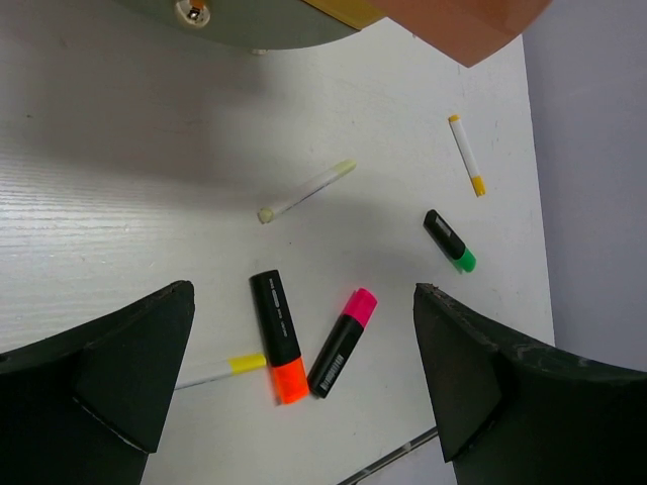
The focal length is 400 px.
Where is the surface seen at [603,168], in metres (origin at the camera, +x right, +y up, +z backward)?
(0.523, 0.142, -0.715)

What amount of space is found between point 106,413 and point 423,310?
0.097 meters

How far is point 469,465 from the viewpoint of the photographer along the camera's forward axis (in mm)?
94

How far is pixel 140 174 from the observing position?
10.34 inches

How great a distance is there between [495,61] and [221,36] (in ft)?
1.881

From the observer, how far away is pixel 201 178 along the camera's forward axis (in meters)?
0.292

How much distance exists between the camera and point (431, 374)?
4.97 inches

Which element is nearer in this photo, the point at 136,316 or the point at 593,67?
the point at 136,316

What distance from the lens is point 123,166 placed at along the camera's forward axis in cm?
25.6

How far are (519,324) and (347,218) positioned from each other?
41.8cm

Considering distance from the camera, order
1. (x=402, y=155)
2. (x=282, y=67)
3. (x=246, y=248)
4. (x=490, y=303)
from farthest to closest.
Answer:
(x=490, y=303) → (x=402, y=155) → (x=282, y=67) → (x=246, y=248)

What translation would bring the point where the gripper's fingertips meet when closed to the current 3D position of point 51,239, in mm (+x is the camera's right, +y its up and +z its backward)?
(-147, 20, -77)

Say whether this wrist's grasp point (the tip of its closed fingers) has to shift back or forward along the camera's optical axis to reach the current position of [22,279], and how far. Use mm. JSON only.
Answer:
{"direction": "forward", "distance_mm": 66}

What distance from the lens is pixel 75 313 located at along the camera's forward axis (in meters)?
0.231

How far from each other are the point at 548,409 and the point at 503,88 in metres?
0.744

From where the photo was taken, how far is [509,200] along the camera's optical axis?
653 millimetres

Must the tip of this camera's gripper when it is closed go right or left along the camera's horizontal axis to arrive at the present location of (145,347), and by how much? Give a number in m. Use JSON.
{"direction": "left", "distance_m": 0.042}

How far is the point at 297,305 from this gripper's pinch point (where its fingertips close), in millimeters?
195

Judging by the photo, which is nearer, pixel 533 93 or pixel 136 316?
pixel 136 316

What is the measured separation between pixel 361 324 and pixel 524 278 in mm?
431

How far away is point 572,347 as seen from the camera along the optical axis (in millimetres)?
752

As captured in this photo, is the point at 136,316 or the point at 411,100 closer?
the point at 136,316

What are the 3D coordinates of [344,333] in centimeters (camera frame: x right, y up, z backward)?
(2.6, -7.9, -35.7)

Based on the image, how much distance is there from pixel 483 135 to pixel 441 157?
0.142 meters

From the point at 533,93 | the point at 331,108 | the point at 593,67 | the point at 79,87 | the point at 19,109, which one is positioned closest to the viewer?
the point at 19,109

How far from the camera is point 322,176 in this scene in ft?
1.216

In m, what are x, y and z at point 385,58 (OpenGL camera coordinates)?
(0.081, 0.218, -0.456)
